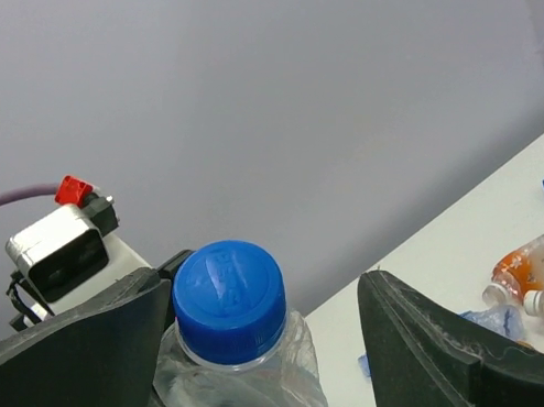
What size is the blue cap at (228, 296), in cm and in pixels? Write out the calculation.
Actual span ≈ 3.4 cm
Edges: (219, 242), (241, 362)
Span in the image = √((241 - 219)² + (362 - 242)²) = 122 px
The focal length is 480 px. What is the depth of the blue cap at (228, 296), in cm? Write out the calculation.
Depth = focal length · actual span / span in the image = 480 · 3.4 / 122 = 13.4 cm
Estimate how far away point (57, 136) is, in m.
0.637
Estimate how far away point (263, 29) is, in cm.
68.3
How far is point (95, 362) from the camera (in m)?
0.091
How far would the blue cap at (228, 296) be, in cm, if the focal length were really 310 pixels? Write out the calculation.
Depth = focal length · actual span / span in the image = 310 · 3.4 / 122 = 8.6 cm
